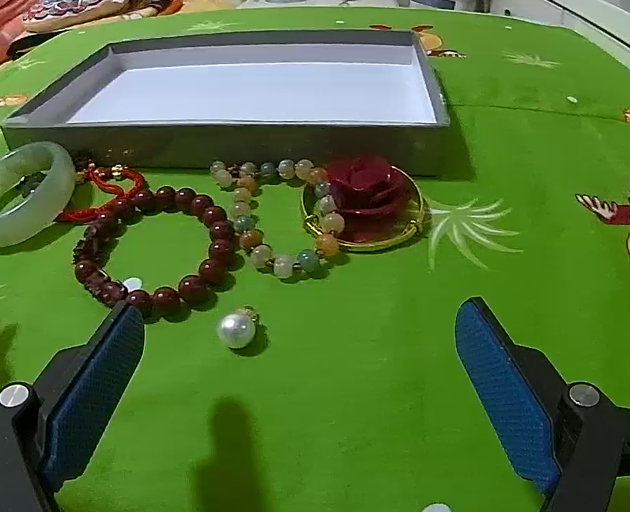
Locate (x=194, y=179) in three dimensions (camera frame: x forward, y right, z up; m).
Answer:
(0.235, -0.068, 0.042)

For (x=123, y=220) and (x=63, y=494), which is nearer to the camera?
(x=63, y=494)

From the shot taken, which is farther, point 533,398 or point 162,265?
point 162,265

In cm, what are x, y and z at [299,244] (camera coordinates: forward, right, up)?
(19.7, -0.7, 0.5)

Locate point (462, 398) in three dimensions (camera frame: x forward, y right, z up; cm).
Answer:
(14.0, 5.1, -5.1)

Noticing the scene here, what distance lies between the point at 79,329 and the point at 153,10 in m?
1.32

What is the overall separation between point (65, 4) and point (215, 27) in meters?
0.90

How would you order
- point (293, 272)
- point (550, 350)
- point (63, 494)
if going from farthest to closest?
point (293, 272)
point (550, 350)
point (63, 494)

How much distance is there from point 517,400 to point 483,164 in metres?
0.19

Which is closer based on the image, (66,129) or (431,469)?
(431,469)

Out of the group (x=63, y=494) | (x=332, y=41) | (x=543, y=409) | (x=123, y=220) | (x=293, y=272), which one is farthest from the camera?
(x=332, y=41)

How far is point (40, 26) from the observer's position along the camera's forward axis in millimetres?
955

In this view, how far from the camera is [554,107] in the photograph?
0.954 feet

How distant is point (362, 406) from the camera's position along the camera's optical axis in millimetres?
141

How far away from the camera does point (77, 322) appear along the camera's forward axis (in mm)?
165

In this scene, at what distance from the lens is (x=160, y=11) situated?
1.15m

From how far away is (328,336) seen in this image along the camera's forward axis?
0.16 meters

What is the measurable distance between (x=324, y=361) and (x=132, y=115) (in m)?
0.24

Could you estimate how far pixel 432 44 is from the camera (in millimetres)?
398

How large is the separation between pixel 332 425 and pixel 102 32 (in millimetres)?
622

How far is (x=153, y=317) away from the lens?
0.17 m

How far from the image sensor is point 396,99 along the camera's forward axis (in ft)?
0.96

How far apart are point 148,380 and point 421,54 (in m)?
0.28
